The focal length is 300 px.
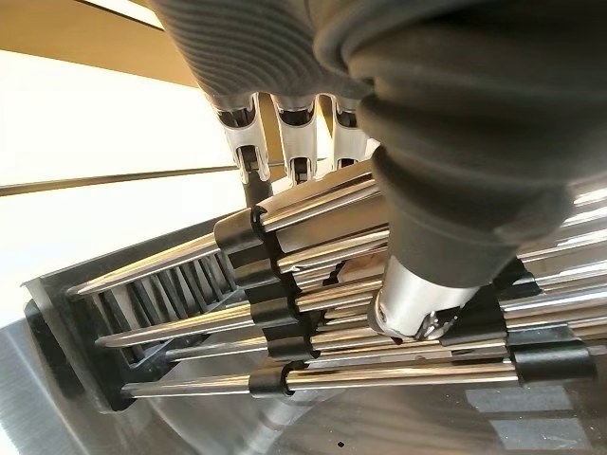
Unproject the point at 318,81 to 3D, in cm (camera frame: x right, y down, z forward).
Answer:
(0.3, -4.9, 9.0)

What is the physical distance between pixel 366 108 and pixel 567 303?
0.107 metres

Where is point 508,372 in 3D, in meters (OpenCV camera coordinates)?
(0.063, 0.041, 0.094)

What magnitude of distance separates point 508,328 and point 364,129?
8.7 centimetres

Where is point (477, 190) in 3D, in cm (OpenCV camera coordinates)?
(3.1, -1.0, 5.6)

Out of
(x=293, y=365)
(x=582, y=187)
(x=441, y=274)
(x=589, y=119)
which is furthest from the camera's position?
(x=293, y=365)

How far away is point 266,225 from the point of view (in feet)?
0.384

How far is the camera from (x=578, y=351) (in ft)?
0.290

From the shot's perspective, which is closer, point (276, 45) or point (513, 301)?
point (276, 45)

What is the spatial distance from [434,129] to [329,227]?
6.8cm

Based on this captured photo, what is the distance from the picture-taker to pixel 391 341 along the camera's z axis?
12.6 cm

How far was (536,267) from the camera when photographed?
12.9 centimetres

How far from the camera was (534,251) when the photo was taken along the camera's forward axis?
131mm

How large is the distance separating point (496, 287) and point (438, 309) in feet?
0.164

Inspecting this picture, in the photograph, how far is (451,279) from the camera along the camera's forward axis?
0.072 meters

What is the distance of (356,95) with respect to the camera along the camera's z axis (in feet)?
0.312

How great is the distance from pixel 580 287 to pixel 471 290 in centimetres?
6.9

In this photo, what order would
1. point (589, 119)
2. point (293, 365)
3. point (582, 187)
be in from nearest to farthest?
point (589, 119), point (582, 187), point (293, 365)

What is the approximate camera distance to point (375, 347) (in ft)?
0.427

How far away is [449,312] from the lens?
0.292ft

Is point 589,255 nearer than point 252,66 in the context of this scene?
No

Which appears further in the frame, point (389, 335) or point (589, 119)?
point (389, 335)

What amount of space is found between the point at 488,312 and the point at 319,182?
73 mm
